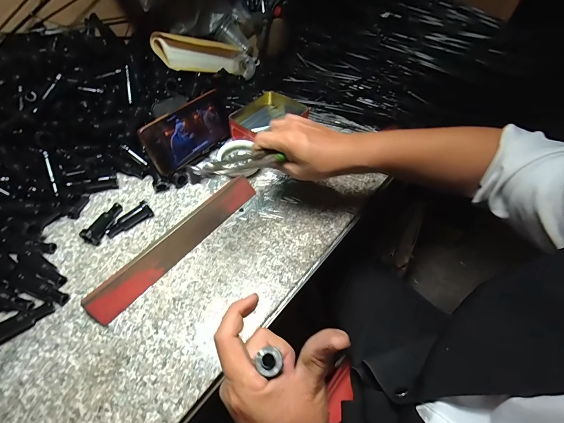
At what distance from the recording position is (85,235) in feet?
1.237

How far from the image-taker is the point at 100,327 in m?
0.324

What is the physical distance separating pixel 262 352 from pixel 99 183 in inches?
15.54

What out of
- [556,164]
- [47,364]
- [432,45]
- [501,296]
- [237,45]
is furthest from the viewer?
[237,45]

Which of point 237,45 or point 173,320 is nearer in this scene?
point 173,320

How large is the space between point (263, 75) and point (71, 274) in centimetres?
53.0

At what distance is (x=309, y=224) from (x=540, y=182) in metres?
0.257

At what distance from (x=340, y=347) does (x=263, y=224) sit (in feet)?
0.844

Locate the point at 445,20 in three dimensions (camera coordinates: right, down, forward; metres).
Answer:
(0.324, -0.379, 0.565)

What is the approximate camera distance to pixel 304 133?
0.342m

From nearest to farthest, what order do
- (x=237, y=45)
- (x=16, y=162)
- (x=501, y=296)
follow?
(x=501, y=296) → (x=16, y=162) → (x=237, y=45)

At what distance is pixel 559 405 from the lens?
162 mm

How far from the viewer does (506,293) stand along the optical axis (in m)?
0.224

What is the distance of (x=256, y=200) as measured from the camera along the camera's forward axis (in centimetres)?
44.4

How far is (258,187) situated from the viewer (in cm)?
46.3

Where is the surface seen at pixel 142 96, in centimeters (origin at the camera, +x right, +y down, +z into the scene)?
(-23.9, -19.6, 48.5)

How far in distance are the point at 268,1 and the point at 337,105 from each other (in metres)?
0.343

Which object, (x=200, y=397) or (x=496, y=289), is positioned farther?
(x=200, y=397)

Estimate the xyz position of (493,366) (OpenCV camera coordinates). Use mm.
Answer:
(153, 112, 205)

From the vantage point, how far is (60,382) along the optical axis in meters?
0.290

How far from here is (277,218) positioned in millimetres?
423

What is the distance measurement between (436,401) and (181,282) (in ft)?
0.948

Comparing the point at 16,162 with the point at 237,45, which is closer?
the point at 16,162
